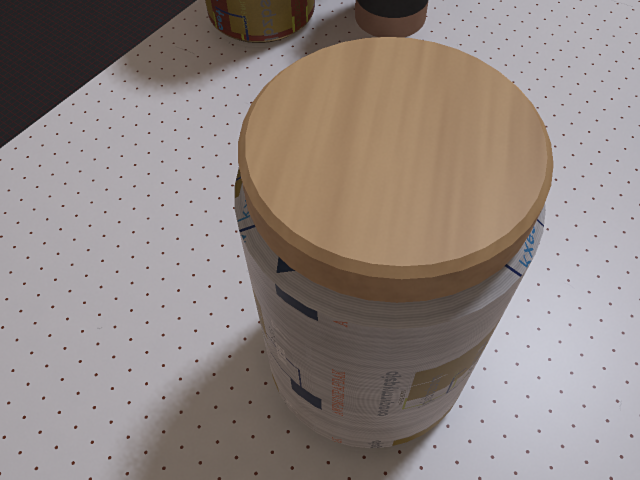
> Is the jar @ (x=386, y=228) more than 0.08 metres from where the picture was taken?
yes
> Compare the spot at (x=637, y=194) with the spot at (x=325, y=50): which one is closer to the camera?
the spot at (x=325, y=50)
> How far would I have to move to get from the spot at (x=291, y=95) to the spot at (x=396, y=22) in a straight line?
0.227 metres
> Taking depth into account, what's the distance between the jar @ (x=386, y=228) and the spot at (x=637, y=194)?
0.223 metres
